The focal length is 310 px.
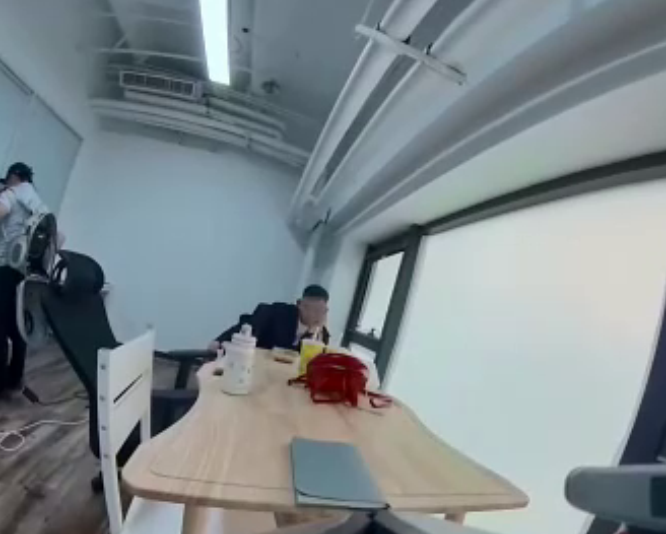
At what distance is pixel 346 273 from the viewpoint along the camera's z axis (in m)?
2.937

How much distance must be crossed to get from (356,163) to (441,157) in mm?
638

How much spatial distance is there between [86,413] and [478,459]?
2407 millimetres

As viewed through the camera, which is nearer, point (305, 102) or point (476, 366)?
point (476, 366)

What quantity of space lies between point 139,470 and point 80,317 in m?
0.891

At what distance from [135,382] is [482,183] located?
1.521 m

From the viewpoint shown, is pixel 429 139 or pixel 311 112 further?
pixel 311 112

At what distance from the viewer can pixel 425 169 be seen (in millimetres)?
1636

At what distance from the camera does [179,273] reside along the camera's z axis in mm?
3473

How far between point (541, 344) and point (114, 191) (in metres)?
4.283

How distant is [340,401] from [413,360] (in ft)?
3.131

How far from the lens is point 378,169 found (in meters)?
2.032

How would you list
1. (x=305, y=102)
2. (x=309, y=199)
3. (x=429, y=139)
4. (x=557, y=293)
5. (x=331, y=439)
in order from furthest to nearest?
(x=305, y=102)
(x=309, y=199)
(x=429, y=139)
(x=557, y=293)
(x=331, y=439)

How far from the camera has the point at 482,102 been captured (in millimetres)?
1174

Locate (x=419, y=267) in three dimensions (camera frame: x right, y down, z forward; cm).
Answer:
(58.1, -1.3, 205.5)

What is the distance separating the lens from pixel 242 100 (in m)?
3.396

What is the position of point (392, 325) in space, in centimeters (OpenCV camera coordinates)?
(40.3, 38.7, 200.5)

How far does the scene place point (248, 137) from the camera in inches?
137.41

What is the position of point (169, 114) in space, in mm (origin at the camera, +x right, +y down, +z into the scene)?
(-1774, -1744, 3236)

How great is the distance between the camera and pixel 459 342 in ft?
4.592

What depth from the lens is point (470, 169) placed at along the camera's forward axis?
4.184 ft

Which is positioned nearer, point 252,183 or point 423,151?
point 423,151

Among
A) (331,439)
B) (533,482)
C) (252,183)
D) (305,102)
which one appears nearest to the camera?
(331,439)
